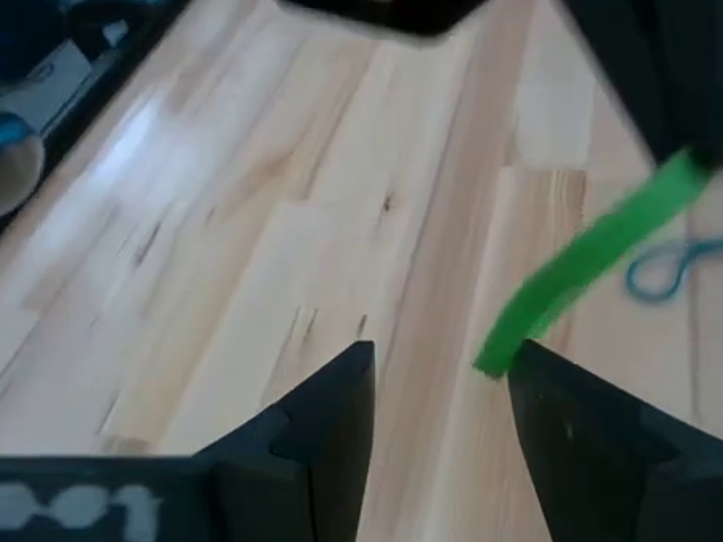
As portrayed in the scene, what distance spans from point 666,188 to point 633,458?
4.0 cm

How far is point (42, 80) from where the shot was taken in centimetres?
279.8

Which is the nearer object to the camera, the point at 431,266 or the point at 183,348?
the point at 431,266

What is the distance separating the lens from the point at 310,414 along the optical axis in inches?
2.85

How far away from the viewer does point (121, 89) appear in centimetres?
47.6

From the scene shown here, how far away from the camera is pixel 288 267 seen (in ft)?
0.92

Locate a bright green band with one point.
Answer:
(587,261)

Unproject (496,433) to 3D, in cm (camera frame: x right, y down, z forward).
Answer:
(5.2, 6.2, 19.4)

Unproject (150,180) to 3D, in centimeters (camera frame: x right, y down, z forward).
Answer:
(-14.9, -6.4, 37.5)

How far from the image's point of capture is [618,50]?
77 millimetres

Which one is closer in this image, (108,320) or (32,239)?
(108,320)

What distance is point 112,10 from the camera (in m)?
0.51

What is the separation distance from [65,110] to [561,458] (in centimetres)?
49.3

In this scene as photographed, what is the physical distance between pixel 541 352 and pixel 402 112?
259mm

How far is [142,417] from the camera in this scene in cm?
25.7

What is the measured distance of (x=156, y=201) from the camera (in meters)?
0.36

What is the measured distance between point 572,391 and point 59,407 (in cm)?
28.1

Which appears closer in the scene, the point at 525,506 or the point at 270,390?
the point at 525,506
